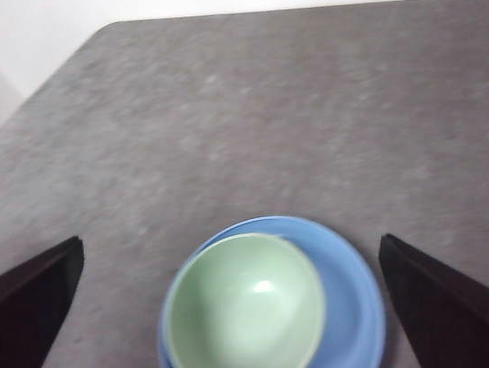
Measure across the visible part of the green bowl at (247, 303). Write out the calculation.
True size ≈ 13.5 cm
Edge pixels: (167, 300), (324, 300)
Apparent size = 324 − 167 = 157 px
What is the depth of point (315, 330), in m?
0.318
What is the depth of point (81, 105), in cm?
76.9
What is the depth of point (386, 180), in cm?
43.6
